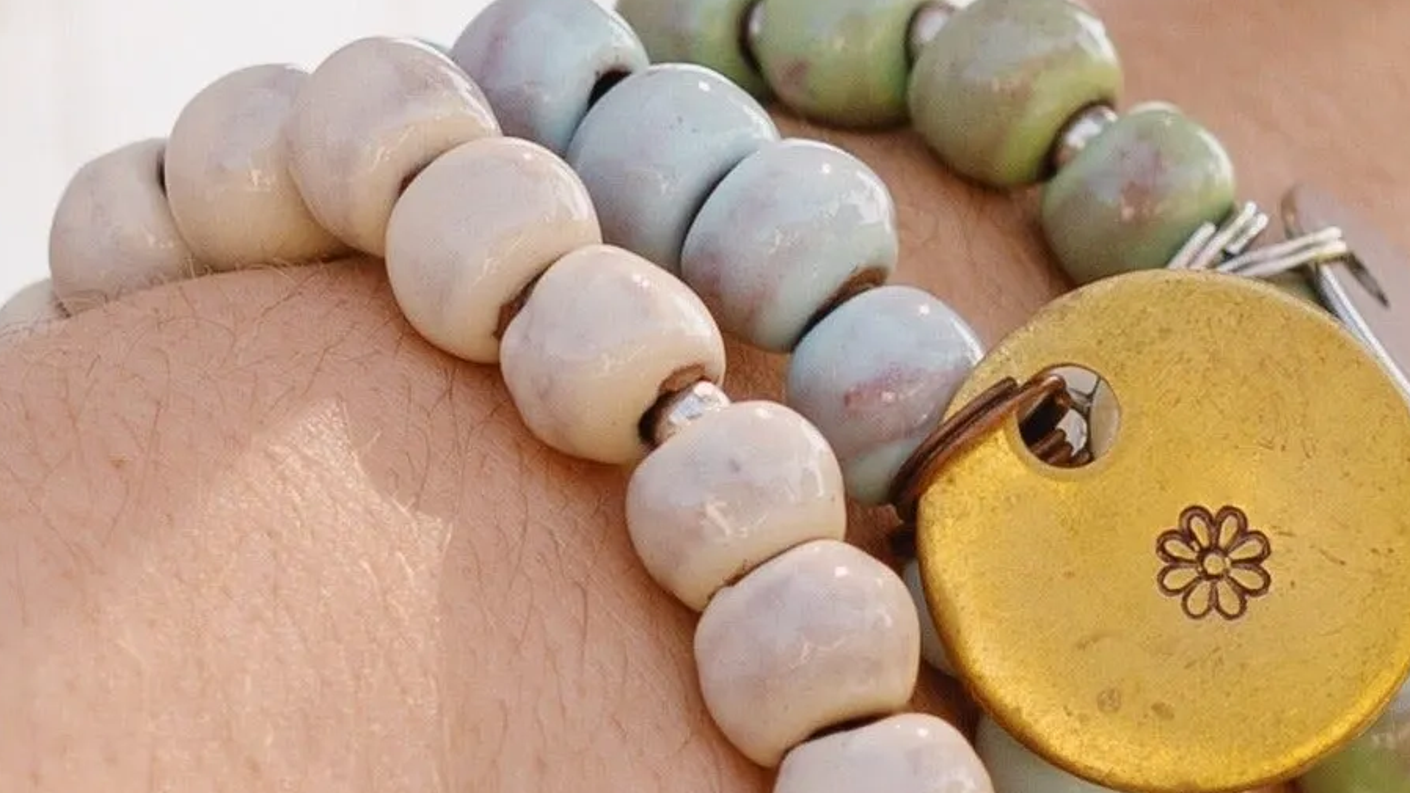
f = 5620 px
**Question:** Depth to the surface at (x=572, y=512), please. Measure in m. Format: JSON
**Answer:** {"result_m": 0.249}

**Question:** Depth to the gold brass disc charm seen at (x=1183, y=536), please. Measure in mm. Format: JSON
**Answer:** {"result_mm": 251}

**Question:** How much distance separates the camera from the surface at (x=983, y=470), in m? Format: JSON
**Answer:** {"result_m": 0.253}

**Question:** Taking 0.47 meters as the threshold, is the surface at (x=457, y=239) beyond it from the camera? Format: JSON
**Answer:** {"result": false}

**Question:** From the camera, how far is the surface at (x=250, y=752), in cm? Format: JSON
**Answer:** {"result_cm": 23.7}

